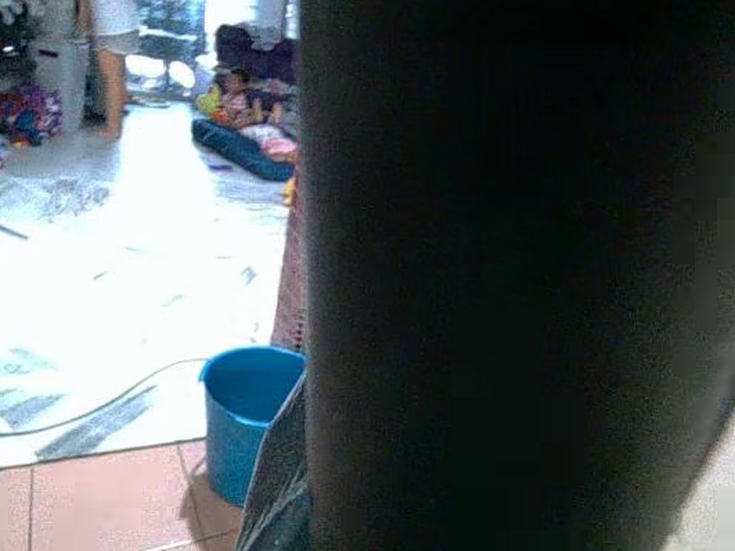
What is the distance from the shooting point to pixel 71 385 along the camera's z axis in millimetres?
1286

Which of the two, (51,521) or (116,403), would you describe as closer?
(51,521)

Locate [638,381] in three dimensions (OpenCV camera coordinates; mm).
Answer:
(30, 12, 62)

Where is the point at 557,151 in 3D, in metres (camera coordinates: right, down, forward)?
(0.017, -0.011, 0.052)

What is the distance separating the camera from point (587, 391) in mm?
62

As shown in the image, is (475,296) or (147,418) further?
(147,418)

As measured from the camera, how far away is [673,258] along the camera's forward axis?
0.054 meters

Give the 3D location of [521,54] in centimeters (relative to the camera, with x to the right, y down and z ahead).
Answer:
(1.3, -1.9, 4.9)

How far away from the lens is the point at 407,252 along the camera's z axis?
62 mm

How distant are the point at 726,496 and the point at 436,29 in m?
0.558

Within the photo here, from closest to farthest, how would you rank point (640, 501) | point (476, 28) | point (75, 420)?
point (476, 28)
point (640, 501)
point (75, 420)

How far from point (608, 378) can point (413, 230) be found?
0.027 meters

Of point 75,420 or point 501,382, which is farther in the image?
point 75,420

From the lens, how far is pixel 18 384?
125.7 centimetres

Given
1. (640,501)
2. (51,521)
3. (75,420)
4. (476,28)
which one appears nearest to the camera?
(476,28)

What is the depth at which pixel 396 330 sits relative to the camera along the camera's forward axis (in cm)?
6.7

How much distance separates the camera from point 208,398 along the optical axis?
1.017m

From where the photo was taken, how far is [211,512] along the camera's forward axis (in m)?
1.057

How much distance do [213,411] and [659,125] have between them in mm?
1030

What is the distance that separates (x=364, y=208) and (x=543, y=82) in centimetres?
2.3

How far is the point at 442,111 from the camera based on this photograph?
0.176ft

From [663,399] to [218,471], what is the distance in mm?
1109

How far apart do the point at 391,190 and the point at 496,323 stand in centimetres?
1.8
